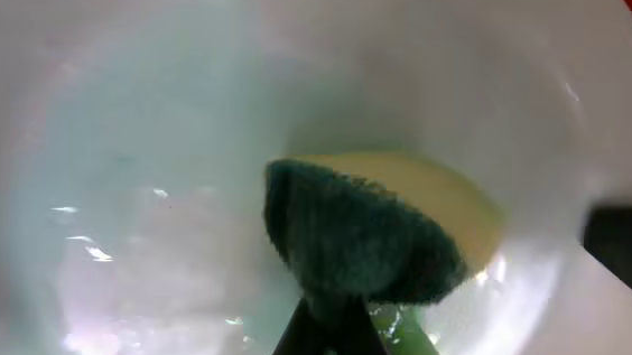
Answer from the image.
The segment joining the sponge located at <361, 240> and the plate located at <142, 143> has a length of 59 mm.
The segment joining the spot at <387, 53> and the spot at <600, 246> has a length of 92 mm.
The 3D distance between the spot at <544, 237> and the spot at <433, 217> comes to 42 mm.
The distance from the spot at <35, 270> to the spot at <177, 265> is 33 mm.
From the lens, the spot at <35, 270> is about 92 mm away.
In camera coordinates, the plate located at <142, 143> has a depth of 90 mm.
